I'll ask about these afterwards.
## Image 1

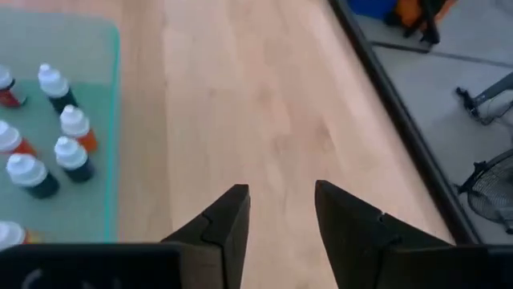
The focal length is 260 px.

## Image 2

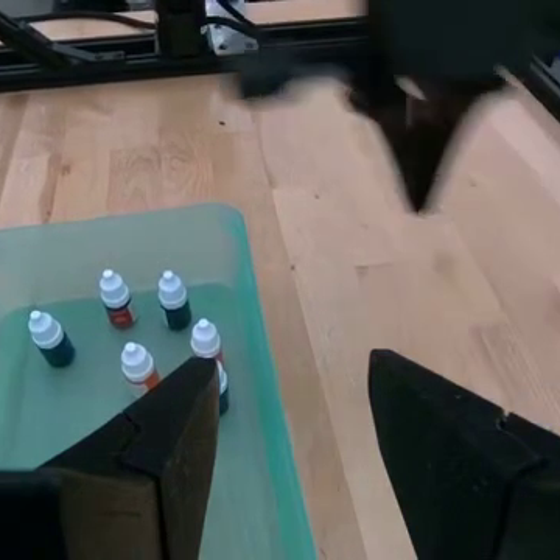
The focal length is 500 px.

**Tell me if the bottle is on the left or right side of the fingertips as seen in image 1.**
left

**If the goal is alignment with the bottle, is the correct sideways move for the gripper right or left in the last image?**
left

